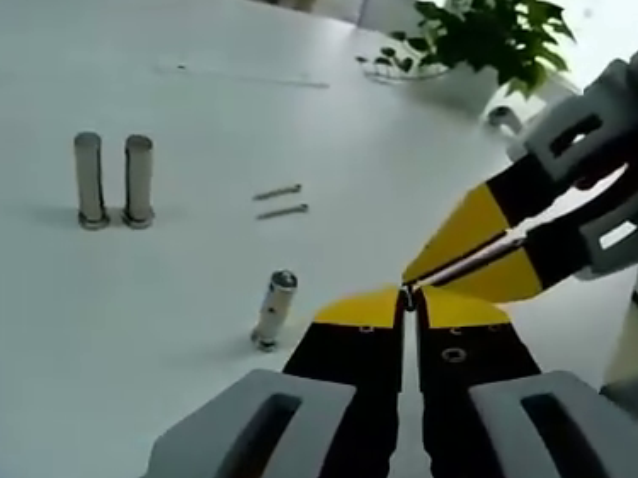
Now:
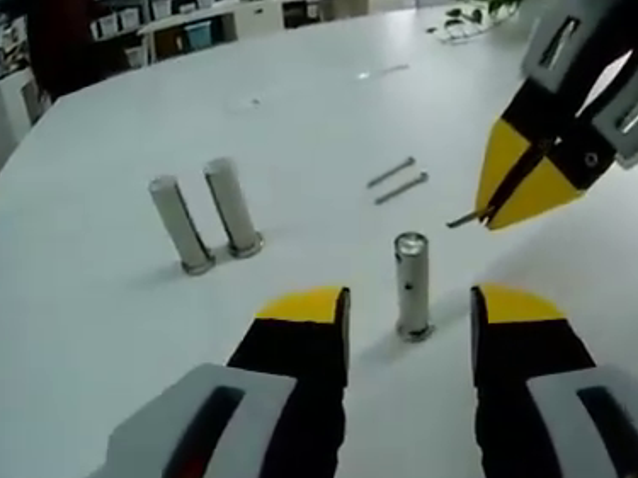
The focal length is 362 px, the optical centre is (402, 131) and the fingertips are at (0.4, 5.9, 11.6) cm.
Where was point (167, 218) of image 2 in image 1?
[80, 168]
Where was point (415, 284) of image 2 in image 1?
[278, 310]
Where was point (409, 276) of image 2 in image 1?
[275, 303]
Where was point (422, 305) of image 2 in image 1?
[277, 325]
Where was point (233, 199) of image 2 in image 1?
[144, 176]
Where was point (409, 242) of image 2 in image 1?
[285, 280]
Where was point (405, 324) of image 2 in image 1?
[259, 335]
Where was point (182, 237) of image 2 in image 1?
[88, 189]
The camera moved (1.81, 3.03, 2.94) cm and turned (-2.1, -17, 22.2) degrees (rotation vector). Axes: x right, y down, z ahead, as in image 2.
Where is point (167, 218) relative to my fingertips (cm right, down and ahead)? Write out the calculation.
In image 1: (80, 168)
Lens distortion: too large to triangulate
Depth by eye ≈ 17.6 cm
Right of the camera ≈ -13.9 cm
Down from the camera ≈ 5.1 cm
From the fingertips = (right, down, depth) - fingertips = (-13.9, 5.1, 17.6) - (0.4, 5.9, 11.6) = (-14.3, -0.8, 6.0) cm
Between the fingers? no
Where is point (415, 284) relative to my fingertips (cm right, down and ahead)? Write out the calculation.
In image 1: (278, 310)
Lens distortion: too large to triangulate
Depth by eye ≈ 13.9 cm
Right of the camera ≈ 0.5 cm
Down from the camera ≈ 6.3 cm
From the fingertips = (right, down, depth) - fingertips = (0.5, 6.3, 13.9) - (0.4, 5.9, 11.6) = (0.1, 0.4, 2.3) cm
Between the fingers? no
